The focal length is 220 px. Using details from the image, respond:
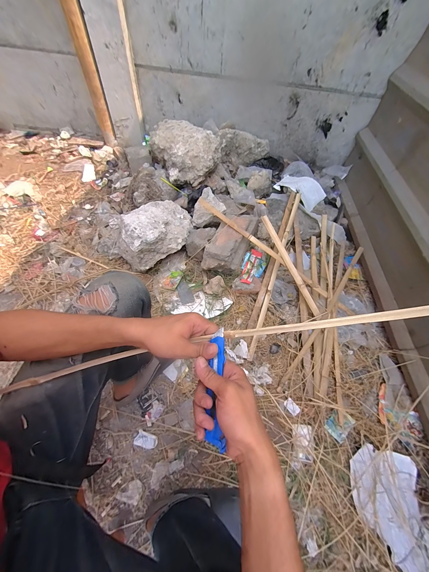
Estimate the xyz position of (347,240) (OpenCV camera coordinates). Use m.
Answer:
(0.727, -0.251, 1.179)

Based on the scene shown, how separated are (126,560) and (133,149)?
1608mm

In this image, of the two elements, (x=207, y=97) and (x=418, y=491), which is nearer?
(x=418, y=491)

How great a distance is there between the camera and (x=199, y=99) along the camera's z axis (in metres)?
1.219

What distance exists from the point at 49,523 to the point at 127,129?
1688 millimetres

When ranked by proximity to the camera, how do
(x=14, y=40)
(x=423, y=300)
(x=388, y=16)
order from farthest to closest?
(x=14, y=40) > (x=388, y=16) > (x=423, y=300)

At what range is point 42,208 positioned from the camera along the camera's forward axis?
3.557 ft

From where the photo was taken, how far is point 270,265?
99.4 cm

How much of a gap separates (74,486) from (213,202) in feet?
3.398

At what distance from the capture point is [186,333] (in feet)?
1.053

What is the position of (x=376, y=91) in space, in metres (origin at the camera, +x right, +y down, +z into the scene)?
(0.817, -0.983, 1.092)

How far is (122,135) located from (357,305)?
5.335 feet

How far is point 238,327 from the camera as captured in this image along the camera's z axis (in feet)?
2.932

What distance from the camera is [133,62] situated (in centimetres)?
111.6

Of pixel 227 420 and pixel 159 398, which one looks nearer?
pixel 227 420

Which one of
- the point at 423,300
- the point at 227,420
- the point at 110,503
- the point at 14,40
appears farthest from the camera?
the point at 14,40

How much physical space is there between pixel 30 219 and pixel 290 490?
4.917ft

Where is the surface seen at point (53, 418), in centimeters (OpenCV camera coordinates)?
(-28.9, 23.7, 38.6)

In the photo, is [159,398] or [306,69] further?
[306,69]

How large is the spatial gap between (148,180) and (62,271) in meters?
0.605

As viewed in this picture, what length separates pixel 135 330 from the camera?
1.022 ft

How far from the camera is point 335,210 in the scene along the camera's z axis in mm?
1243

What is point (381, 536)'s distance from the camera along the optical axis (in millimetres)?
568
